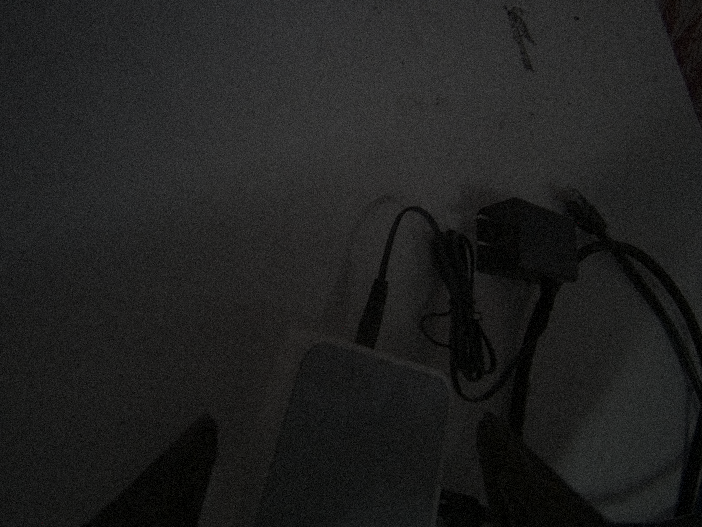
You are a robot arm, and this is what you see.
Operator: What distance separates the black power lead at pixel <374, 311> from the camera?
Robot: 13 centimeters.
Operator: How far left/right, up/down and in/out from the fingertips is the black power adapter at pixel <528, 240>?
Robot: Right: 9 centimeters, up: 3 centimeters and forward: 7 centimeters.
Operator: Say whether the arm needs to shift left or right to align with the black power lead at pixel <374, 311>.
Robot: Right.
